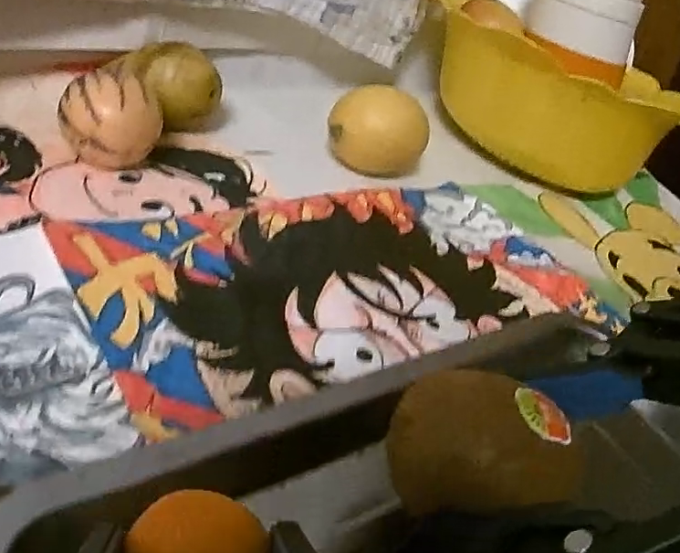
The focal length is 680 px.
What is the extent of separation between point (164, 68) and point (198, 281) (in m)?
0.15

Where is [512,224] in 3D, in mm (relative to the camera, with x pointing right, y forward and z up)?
(105, 399, 33)

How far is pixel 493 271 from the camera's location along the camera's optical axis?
366mm

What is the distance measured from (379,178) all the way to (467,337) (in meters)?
0.14

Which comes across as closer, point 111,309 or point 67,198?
point 111,309

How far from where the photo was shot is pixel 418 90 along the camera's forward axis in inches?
22.56

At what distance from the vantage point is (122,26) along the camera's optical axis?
14.79 inches

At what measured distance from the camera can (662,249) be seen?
0.48 meters

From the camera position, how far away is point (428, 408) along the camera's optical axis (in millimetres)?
181

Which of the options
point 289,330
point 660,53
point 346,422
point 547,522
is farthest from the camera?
point 660,53

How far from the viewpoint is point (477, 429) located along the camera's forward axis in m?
0.17

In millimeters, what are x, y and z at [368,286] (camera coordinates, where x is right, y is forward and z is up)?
(13, 308, -4)

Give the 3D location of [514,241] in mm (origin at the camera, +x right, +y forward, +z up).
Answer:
(103, 388, 22)

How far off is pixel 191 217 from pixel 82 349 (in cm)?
10.6

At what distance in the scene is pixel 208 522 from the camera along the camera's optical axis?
0.449 feet

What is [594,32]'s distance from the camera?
0.43 metres

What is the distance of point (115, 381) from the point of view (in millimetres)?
218

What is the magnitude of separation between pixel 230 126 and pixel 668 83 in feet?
1.31

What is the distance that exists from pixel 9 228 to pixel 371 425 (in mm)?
177

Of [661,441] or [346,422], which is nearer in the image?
[346,422]

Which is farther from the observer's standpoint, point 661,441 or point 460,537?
point 661,441

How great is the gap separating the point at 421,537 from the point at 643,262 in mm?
353

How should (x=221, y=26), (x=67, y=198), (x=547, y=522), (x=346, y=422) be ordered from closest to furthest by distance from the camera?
(x=547, y=522), (x=346, y=422), (x=67, y=198), (x=221, y=26)
